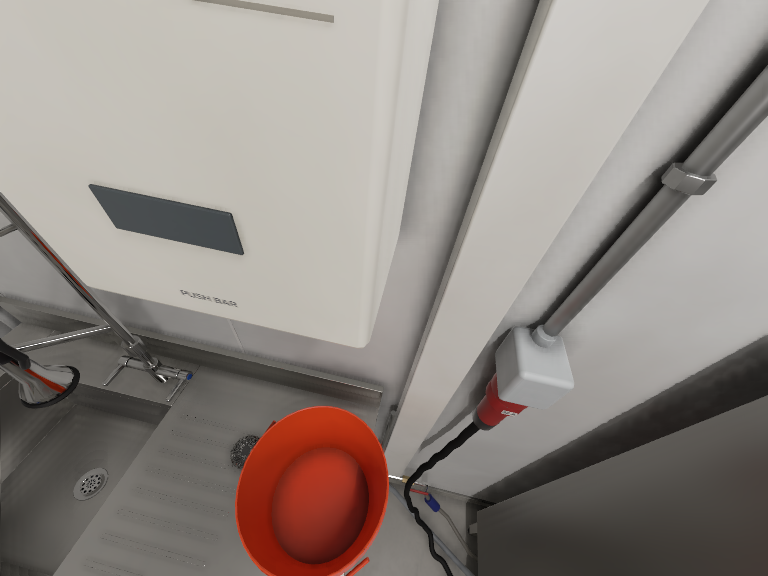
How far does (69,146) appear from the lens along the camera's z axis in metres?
0.178

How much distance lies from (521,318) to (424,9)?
439 mm

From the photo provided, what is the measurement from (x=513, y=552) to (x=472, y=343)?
0.899 m

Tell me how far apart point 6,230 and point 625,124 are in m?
0.774

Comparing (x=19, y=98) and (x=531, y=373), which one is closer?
(x=19, y=98)

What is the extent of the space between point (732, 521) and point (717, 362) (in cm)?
22.0

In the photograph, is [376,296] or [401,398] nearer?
[376,296]

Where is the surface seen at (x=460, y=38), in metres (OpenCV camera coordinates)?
(0.067, -0.219, 0.260)

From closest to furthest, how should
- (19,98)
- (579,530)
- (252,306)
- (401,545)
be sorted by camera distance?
1. (19,98)
2. (252,306)
3. (579,530)
4. (401,545)

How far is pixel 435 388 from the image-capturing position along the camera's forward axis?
24.18 inches

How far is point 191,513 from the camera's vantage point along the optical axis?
0.629 m

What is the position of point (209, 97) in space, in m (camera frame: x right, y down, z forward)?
(-0.084, -0.091, 0.142)

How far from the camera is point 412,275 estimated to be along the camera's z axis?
47.1 cm

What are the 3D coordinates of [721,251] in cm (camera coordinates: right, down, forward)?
(39.7, -4.3, 34.8)

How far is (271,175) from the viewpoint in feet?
0.543

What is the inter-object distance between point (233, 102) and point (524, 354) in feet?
1.541

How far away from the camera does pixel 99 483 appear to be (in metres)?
0.850

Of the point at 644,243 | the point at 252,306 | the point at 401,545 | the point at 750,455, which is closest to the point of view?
the point at 252,306

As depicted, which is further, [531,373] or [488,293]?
[531,373]

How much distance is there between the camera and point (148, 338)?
0.790m

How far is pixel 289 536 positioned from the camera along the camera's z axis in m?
0.618

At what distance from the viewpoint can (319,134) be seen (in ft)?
0.474

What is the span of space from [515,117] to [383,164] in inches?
6.71
